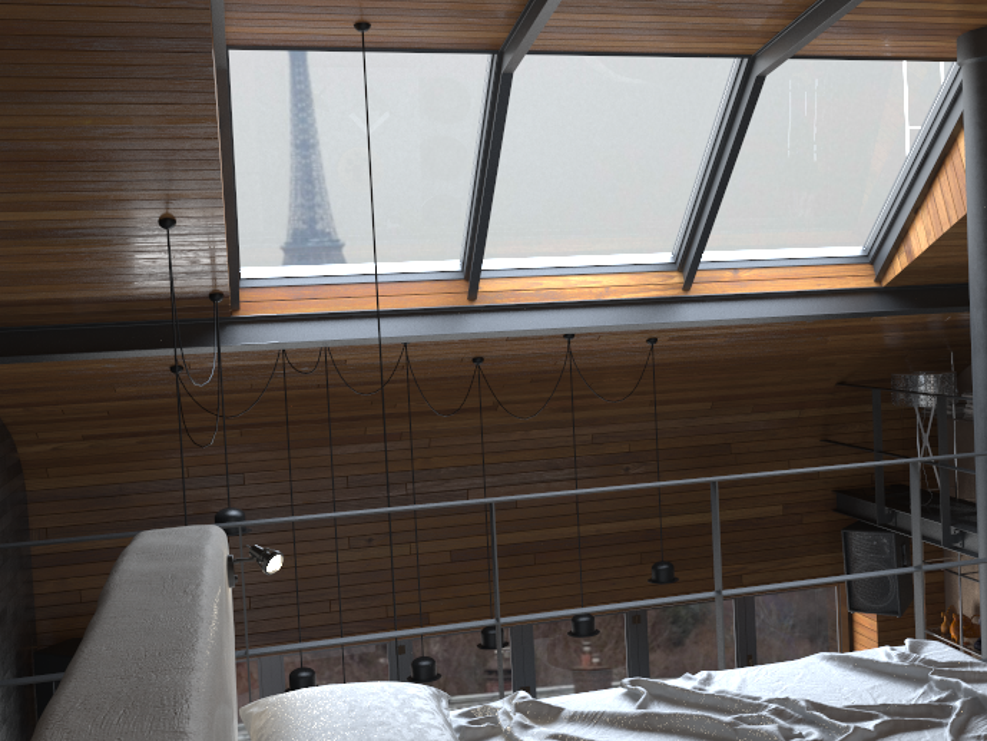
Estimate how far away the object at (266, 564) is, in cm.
327.2
